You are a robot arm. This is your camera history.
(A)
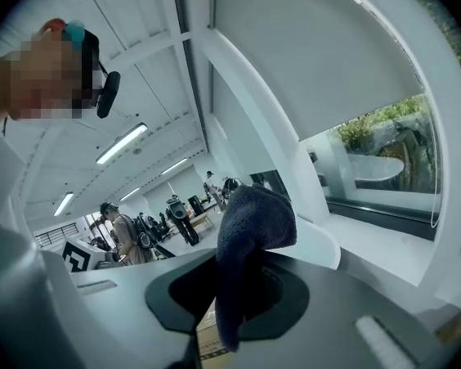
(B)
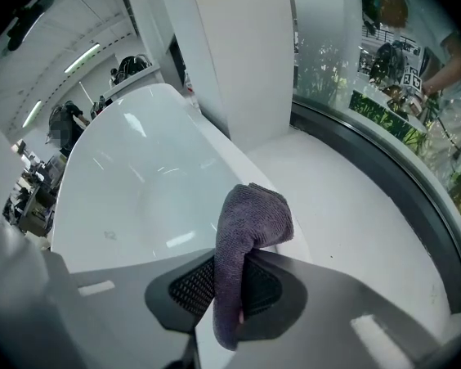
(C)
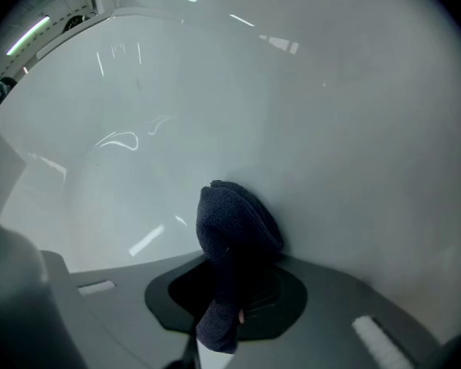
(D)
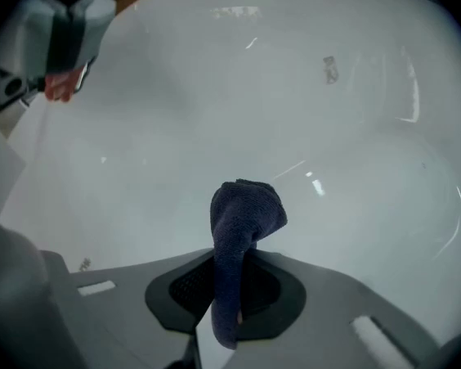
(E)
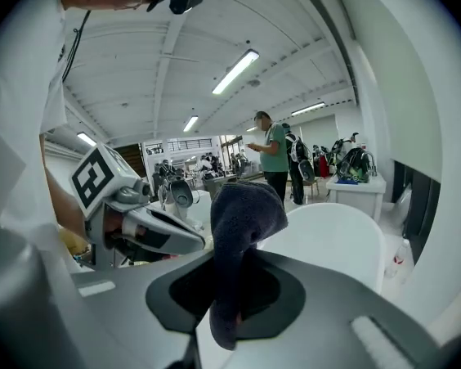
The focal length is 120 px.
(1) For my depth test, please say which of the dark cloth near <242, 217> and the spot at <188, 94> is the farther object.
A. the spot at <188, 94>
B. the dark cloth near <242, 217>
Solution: A
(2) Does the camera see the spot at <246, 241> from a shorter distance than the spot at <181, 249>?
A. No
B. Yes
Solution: B
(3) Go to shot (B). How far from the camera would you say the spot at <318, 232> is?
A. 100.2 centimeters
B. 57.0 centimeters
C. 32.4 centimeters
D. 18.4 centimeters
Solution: D
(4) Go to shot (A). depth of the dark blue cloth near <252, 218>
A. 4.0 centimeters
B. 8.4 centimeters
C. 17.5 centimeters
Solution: B
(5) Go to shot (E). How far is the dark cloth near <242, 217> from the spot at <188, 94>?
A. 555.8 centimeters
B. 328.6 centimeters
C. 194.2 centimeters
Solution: B
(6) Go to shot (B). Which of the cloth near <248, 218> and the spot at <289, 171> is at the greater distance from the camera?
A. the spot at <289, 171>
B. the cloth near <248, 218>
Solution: A
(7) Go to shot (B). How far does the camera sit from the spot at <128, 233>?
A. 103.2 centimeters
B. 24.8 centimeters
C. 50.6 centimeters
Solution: C
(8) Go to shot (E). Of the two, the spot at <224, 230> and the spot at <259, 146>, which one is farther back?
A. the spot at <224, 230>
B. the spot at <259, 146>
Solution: B
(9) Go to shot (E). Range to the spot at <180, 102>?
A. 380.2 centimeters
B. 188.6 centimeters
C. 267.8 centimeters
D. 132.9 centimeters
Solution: C
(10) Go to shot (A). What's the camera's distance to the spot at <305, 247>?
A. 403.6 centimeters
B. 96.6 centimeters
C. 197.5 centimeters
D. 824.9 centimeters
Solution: B
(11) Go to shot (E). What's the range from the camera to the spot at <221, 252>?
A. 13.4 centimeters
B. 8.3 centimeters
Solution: B
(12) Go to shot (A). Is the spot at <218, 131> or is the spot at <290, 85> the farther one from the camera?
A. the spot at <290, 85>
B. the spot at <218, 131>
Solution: B
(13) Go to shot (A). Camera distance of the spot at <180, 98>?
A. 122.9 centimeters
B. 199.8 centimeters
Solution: B
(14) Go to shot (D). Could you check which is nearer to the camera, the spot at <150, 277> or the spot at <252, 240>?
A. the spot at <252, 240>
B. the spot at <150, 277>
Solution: B
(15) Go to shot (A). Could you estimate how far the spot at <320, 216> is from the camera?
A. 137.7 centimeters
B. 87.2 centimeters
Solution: B
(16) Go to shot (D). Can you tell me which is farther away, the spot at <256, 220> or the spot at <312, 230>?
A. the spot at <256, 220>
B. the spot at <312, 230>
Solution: B
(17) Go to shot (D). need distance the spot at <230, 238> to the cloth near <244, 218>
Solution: 1.7 centimeters.
